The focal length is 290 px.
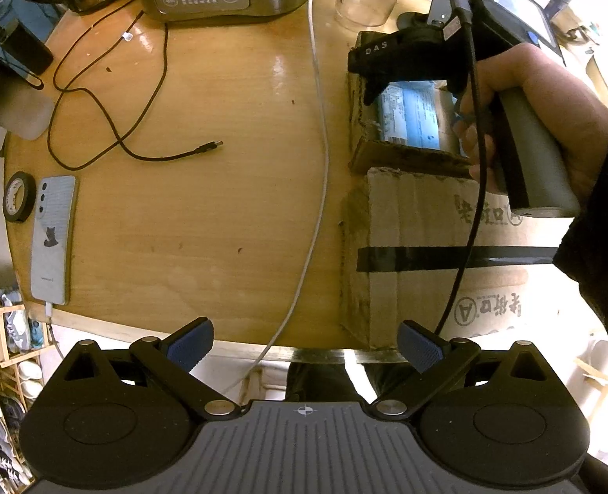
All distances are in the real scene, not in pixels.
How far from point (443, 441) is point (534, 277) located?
0.248 m

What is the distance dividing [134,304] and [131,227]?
0.271 ft

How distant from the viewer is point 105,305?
10.47 inches

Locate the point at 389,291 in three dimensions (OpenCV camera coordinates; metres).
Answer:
(0.060, 0.031, 0.197)

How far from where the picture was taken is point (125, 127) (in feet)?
0.906

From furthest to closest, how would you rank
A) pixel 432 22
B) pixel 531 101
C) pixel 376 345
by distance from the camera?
1. pixel 432 22
2. pixel 376 345
3. pixel 531 101

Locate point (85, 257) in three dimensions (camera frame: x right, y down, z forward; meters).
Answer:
(-0.251, 0.011, 0.267)

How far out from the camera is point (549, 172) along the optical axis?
0.099 meters

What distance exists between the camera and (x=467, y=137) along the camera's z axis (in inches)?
6.39

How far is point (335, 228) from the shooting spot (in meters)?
0.284

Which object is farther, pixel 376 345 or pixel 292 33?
pixel 292 33

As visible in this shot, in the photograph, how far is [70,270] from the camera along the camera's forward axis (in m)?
0.264

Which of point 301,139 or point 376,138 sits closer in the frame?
point 376,138

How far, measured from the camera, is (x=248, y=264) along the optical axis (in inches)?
10.93

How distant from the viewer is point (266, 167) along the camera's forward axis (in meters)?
0.283

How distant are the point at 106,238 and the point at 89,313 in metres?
0.091

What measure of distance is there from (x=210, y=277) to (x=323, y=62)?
273 mm

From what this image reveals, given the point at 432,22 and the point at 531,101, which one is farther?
the point at 432,22

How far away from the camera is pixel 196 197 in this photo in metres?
0.278

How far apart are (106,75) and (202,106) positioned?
0.176m

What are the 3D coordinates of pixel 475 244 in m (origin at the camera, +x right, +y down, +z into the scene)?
(0.136, -0.003, 0.204)

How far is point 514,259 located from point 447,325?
8.9 centimetres

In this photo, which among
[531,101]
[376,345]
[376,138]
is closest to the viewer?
[531,101]
